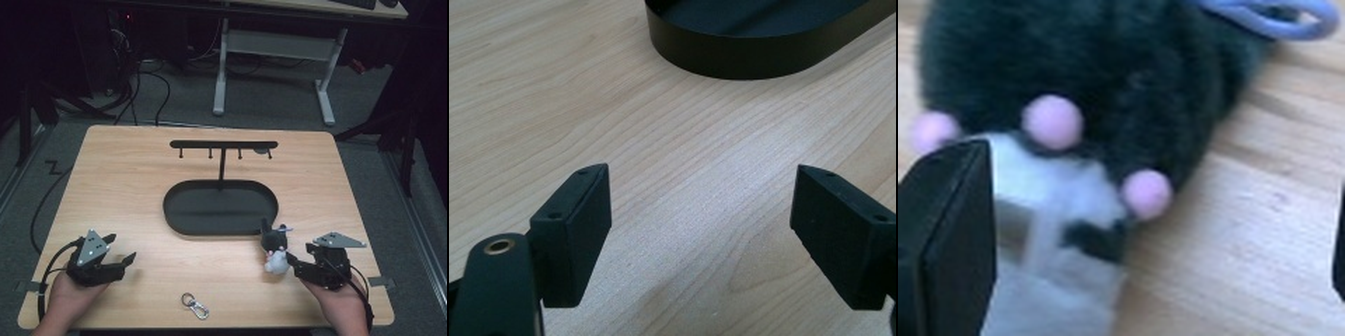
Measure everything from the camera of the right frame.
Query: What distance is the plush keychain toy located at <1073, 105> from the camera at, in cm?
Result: Close to 13.7 centimeters.
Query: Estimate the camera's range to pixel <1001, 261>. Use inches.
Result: Maybe 4.6 inches.
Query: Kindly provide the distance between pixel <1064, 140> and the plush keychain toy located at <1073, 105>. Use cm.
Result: Roughly 0.8 centimeters.
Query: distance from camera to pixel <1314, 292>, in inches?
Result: 6.5 inches.
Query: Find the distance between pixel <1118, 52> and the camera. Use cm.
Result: About 14.1 centimeters.
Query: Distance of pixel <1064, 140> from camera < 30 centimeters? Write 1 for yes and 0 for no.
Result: 1
